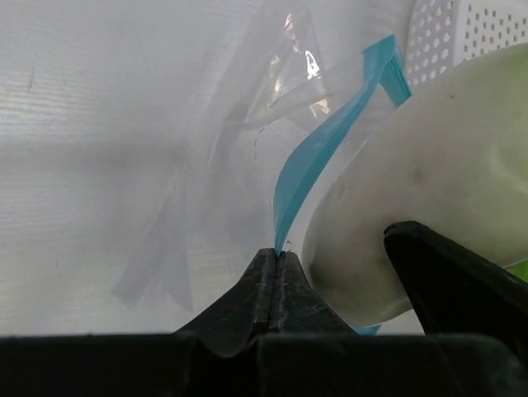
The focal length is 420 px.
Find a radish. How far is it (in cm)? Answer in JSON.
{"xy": [463, 165], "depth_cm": 9.6}
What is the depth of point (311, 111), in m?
0.330
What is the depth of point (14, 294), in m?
0.266
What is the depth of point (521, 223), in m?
0.094
